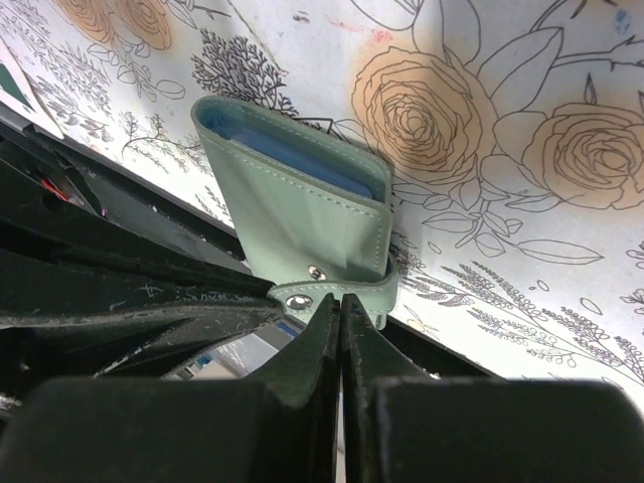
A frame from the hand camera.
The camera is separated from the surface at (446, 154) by 0.110 m.
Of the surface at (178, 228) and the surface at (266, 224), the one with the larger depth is the surface at (178, 228).
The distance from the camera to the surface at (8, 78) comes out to 0.291 m.
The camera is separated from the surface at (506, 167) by 0.101 m.
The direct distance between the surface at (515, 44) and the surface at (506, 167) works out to 0.029 m.
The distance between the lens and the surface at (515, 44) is 0.081 m.
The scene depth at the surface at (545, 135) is 0.089 m.
